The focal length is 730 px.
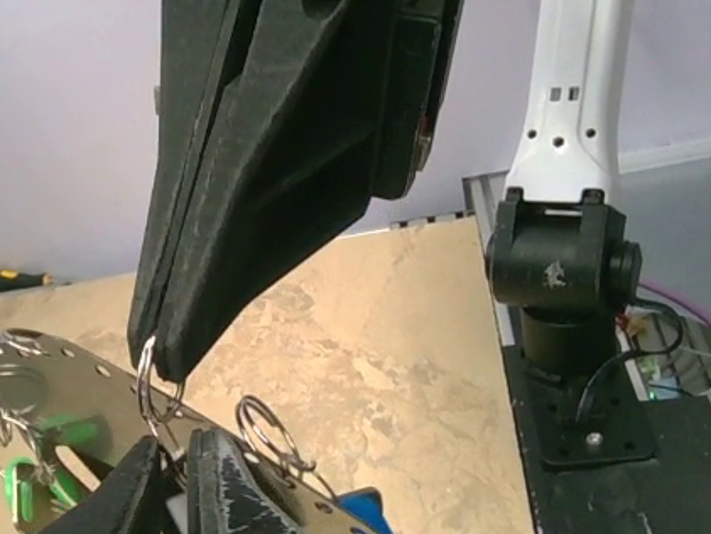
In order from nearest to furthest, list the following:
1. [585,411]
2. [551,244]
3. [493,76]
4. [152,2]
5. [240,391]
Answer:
[551,244] → [585,411] → [240,391] → [152,2] → [493,76]

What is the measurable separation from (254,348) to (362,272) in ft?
0.456

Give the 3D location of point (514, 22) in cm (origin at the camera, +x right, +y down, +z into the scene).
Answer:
(14.2, -22.5, 73.0)

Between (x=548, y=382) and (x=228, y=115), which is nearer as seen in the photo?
(x=228, y=115)

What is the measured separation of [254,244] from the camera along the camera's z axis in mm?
160

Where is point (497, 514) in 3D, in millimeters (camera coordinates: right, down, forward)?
(92, 164, 491)

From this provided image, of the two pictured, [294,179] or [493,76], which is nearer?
[294,179]

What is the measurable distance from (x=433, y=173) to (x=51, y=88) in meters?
0.424

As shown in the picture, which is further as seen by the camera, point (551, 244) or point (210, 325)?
point (551, 244)

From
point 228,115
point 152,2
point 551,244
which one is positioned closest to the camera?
point 228,115

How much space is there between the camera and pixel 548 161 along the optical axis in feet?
1.603

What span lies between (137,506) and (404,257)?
659 mm

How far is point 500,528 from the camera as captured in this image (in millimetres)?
482

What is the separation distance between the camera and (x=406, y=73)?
0.176m

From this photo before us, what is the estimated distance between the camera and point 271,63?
0.471 feet

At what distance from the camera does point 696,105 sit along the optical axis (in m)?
0.774

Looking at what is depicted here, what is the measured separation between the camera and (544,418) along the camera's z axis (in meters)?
0.537

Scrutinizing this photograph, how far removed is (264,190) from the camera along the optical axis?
0.506ft

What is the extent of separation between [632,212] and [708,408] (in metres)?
0.243

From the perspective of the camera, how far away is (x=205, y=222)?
0.142 meters

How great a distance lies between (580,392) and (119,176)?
553 millimetres

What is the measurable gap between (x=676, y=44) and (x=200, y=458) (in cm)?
73.1

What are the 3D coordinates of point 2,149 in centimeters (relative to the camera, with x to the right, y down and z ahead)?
(-41.2, -14.0, 80.3)
